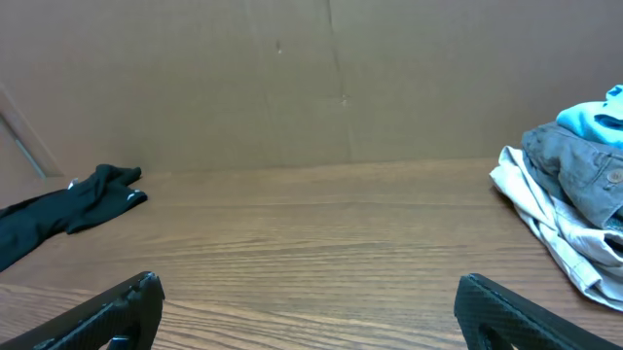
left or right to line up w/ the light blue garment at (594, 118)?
right
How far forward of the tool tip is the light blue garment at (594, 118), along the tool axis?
0.275 m
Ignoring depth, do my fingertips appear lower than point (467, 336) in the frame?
no
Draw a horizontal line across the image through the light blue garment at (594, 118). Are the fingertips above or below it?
below
